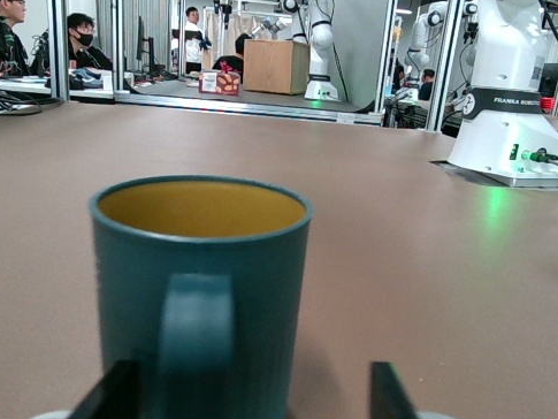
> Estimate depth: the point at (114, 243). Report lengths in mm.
137 millimeters
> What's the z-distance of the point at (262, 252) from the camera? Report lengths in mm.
137 millimeters
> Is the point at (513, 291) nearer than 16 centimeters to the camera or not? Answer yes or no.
No
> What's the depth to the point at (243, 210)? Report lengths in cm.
20 centimeters
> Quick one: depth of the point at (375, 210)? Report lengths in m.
0.52 meters
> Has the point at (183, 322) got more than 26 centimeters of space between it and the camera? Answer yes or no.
No
